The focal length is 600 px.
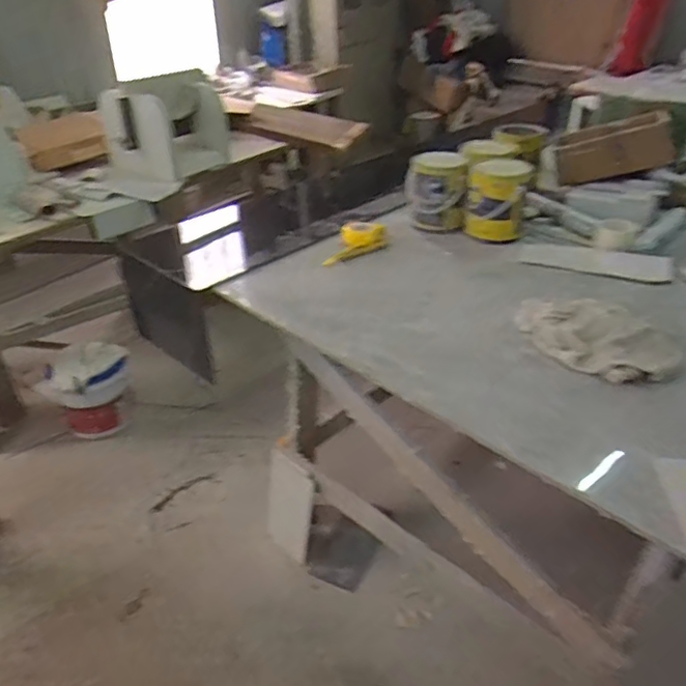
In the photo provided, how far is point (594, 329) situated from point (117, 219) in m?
1.627

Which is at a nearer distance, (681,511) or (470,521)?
(681,511)

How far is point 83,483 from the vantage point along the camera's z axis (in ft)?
7.156

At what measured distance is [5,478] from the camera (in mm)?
2181

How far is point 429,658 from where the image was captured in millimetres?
1607

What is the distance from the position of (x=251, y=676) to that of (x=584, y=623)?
0.815 metres

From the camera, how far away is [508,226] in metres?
1.428

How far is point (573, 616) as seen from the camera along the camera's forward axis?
1173 millimetres

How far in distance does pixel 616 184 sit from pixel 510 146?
0.290 m

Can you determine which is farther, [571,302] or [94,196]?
[94,196]

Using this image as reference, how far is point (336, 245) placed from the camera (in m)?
1.466

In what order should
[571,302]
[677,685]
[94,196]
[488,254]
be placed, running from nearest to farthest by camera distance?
[571,302], [488,254], [677,685], [94,196]

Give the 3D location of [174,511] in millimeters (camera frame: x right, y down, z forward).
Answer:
(-566, 566, 2021)

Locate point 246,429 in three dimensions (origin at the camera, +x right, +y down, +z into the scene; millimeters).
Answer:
(-366, 327, 2270)

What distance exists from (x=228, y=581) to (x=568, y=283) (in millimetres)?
1242

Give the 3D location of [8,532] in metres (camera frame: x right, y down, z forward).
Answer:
(-1.043, 0.590, 1.877)

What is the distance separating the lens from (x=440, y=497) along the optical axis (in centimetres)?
128.8

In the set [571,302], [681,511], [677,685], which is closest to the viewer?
[681,511]

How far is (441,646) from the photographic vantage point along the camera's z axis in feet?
5.301

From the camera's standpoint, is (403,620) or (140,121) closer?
(403,620)

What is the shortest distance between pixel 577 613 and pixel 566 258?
0.748 metres

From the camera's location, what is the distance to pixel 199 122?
254.0 cm

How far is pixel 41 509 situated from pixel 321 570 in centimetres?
108.6
